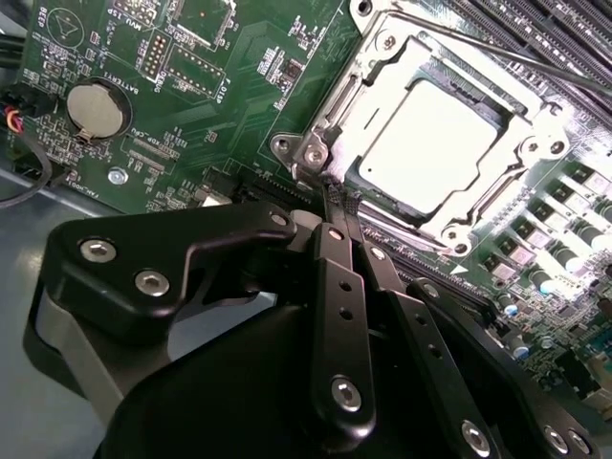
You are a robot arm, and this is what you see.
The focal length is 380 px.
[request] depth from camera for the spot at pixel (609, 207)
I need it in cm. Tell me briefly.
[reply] I'd say 16.3 cm.
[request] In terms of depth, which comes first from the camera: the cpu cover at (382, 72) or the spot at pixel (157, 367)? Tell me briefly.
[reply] The spot at pixel (157, 367), I think.
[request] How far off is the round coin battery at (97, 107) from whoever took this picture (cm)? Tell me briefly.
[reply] About 13.7 cm.
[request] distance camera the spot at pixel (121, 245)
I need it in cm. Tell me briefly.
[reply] 7.7 cm or so.
